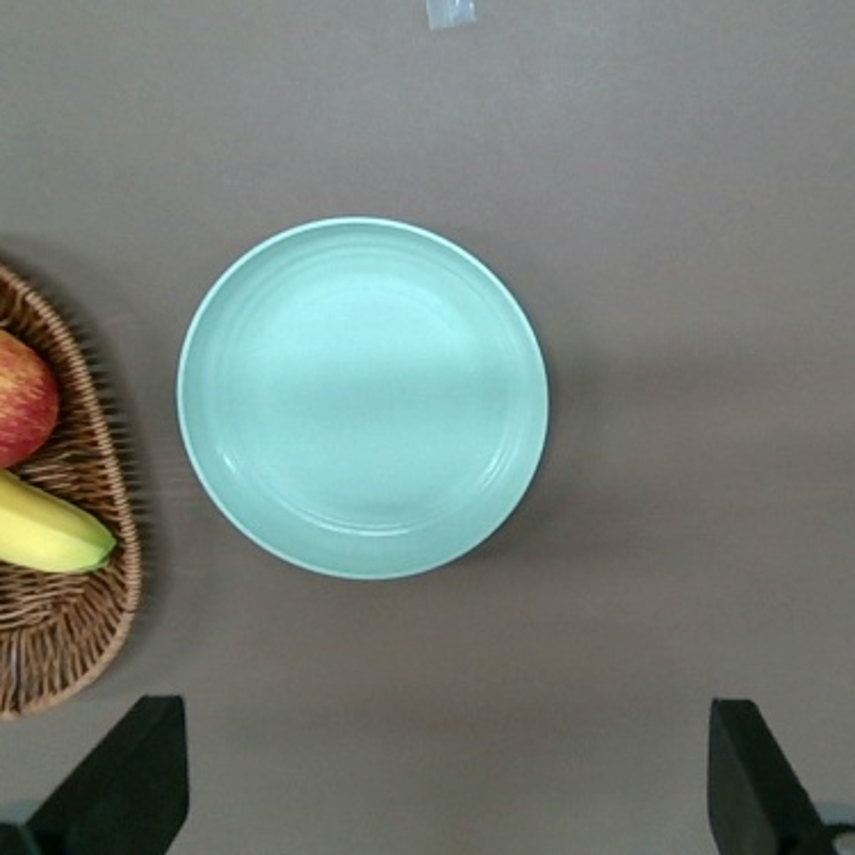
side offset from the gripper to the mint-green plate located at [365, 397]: Left 0.068 meters
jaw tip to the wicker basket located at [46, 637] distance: 0.446 meters
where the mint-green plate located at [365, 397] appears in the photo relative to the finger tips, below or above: Above
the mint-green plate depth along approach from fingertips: 0.331 meters
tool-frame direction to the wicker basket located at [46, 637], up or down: Down
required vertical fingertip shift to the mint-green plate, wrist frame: Up 0.026 meters
